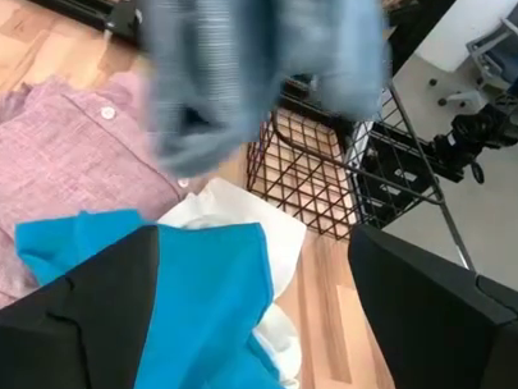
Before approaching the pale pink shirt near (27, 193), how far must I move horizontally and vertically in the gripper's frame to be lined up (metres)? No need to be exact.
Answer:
0.20 to the left, then 0.10 down
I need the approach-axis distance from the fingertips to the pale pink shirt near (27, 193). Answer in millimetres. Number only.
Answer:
268
